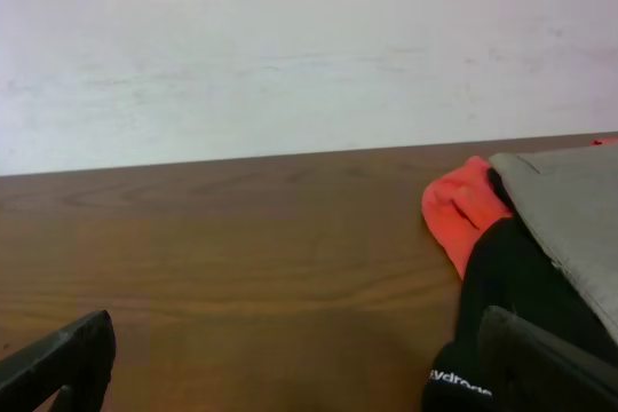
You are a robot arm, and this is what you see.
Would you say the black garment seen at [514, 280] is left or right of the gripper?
Going by the photo, right.

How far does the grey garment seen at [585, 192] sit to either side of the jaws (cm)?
31.7 centimeters right or so.

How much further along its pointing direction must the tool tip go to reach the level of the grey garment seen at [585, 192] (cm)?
Roughly 30.1 centimeters.

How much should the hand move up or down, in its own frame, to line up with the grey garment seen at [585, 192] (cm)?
Go 8.4 centimeters down.

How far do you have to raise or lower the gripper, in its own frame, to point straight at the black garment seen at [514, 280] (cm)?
It's 12.5 centimeters down in the gripper's frame.

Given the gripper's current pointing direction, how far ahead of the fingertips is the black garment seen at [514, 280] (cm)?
19.8 centimeters in the pointing direction.

